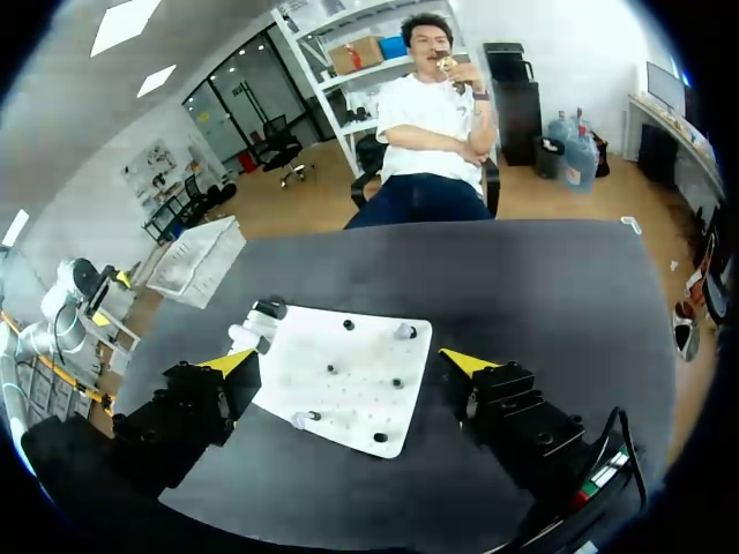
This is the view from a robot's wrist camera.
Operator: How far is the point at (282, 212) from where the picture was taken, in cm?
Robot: 244 cm.
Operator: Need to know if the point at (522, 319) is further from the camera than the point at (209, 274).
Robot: Nope.
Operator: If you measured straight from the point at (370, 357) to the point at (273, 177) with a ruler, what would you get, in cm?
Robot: 377 cm.
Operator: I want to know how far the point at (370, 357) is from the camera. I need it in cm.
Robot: 27 cm.
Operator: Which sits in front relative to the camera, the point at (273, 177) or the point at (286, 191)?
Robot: The point at (286, 191).
